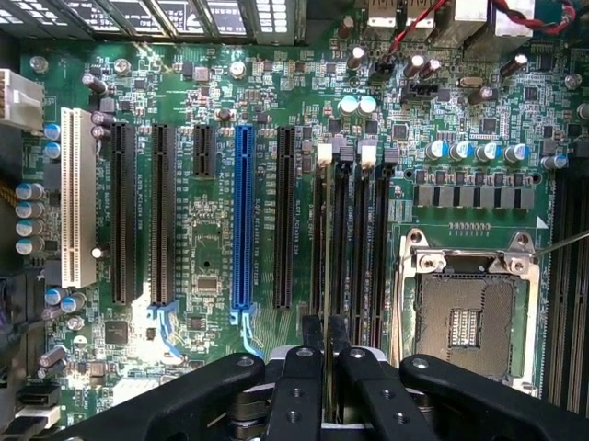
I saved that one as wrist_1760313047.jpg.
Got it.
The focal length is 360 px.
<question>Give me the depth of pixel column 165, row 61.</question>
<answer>Estimated at 18.0cm.</answer>
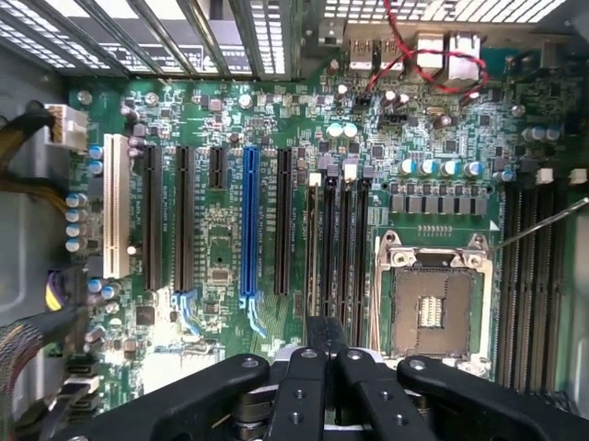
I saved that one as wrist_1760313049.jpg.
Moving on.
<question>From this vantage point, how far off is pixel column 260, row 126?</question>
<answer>It's about 22.4cm away.</answer>
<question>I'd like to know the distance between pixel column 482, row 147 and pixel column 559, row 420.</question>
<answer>Looks like 18.5cm.</answer>
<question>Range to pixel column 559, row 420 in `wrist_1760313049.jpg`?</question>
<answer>7.6cm, roughly.</answer>
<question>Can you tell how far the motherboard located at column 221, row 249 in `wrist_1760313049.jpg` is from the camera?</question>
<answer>It's roughly 22.8cm from the lens.</answer>
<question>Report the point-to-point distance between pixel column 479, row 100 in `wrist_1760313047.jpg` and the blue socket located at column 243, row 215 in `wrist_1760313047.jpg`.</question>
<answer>I get 12.9cm.</answer>
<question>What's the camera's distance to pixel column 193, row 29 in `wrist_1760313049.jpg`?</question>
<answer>About 16.2cm.</answer>
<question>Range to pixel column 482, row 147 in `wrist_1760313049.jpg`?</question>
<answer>It's 22.6cm away.</answer>
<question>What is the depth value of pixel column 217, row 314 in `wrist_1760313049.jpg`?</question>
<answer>Roughly 23.0cm.</answer>
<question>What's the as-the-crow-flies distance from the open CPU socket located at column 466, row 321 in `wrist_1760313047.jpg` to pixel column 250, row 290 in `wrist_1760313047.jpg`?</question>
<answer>It's about 11.4cm.</answer>
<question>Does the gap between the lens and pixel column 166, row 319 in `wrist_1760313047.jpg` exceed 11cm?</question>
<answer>Yes.</answer>
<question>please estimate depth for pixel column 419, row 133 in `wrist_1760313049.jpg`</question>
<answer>About 22.5cm.</answer>
